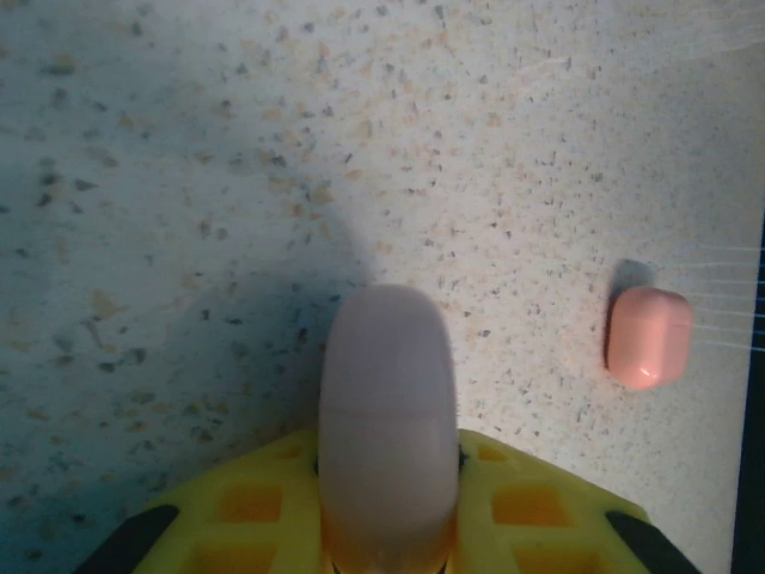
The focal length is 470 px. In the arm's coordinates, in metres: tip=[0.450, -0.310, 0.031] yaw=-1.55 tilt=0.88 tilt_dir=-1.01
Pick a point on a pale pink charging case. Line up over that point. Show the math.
Pale pink charging case: pixel (389, 407)
Where the gripper would land: (341, 437)
Gap right in the image ≈ -0.019 m, ignoring height (the point only appears right of the landing spot because of the viewpoint)
Gap up in the image ≈ 0.019 m
Image right, in the arm's axes = (cos(yaw), sin(yaw)) = (cos(-1.55), sin(-1.55)) = (0.021, -1.000)
Image up, in the arm's axes = (-sin(yaw), cos(yaw)) = (1.000, 0.021)
Move = gap right × image right + gap up × image up = -0.019 × (0.021, -1.000) + 0.019 × (1.000, 0.021) = (0.019, 0.019) m
Target = tip + move = (0.450, -0.310) + (0.019, 0.019) = (0.469, -0.291) m
Distance to move = √(0.019² + 0.019²) = 0.027 m
Already lined up (within 0.02 m)? 0.027 ≥ 0.02, so no
